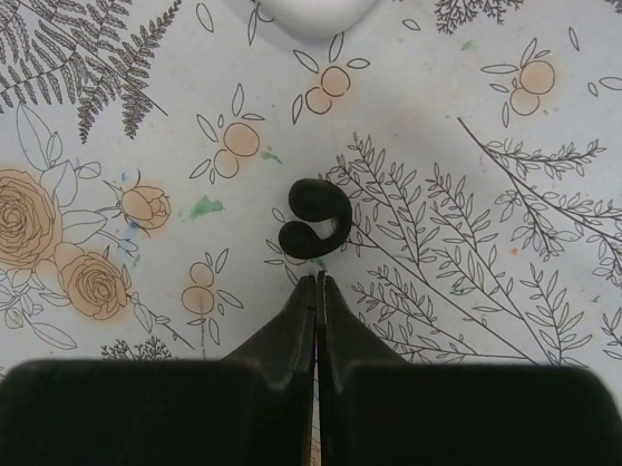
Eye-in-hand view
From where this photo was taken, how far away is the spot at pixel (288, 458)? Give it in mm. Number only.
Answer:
61
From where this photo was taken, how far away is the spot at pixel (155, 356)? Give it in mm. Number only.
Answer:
172
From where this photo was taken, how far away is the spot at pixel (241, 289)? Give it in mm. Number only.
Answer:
159
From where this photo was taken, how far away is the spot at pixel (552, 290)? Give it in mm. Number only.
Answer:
139
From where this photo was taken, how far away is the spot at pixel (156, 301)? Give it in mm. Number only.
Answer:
167
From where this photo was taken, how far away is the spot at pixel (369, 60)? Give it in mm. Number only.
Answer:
136
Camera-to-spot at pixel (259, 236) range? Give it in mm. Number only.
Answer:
154
